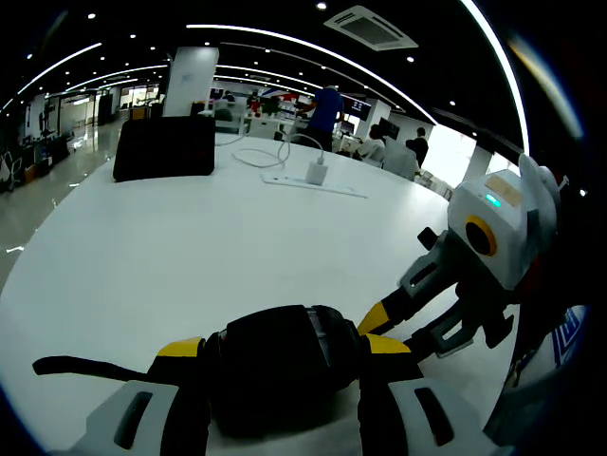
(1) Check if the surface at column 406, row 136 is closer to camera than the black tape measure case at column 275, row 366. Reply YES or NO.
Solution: NO
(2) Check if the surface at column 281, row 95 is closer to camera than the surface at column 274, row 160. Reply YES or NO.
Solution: NO
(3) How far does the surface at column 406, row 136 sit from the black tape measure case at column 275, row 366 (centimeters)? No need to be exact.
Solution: Just about 710 centimeters.
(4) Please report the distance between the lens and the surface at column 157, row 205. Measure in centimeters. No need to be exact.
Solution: It's about 26 centimeters away.
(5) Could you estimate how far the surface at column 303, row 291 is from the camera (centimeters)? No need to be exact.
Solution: 21 centimeters.
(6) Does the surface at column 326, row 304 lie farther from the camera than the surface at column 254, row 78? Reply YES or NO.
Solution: NO
